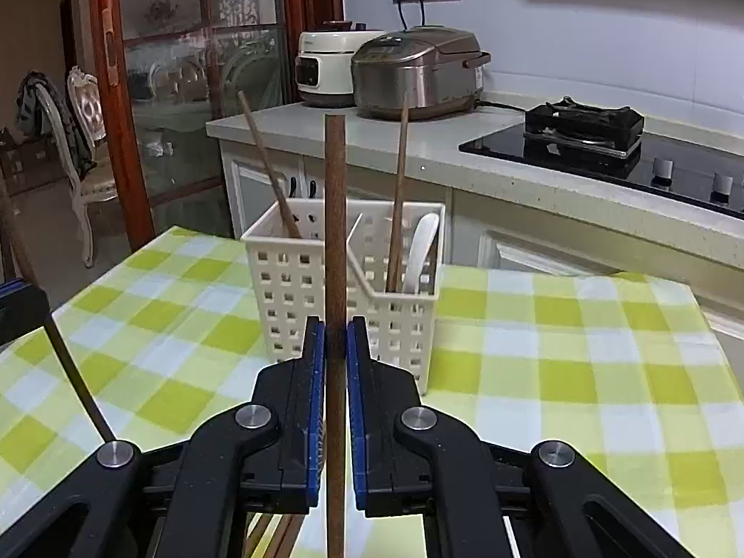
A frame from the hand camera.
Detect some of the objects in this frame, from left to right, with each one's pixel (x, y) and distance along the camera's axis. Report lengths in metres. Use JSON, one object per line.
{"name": "white dining chair", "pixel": [83, 90], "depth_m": 2.770}
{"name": "white dining chair", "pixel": [99, 185], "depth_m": 2.069}
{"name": "white wall cabinet", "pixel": [250, 192], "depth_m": 1.185}
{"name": "white plastic basket", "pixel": [287, 273], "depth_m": 0.330}
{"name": "silver rice cooker", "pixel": [323, 70], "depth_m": 1.162}
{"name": "white wall cabinet", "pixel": [360, 183], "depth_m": 0.849}
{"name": "white spoon", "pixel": [427, 228], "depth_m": 0.354}
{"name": "silver rice cooker", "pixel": [435, 70], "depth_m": 0.925}

